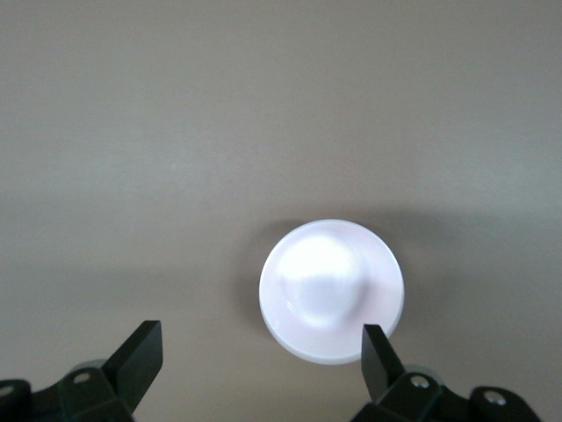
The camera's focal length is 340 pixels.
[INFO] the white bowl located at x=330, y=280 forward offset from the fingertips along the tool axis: 5.9 inches.
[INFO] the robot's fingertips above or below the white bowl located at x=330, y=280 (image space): Below.
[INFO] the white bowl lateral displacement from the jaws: 2.1 inches right.
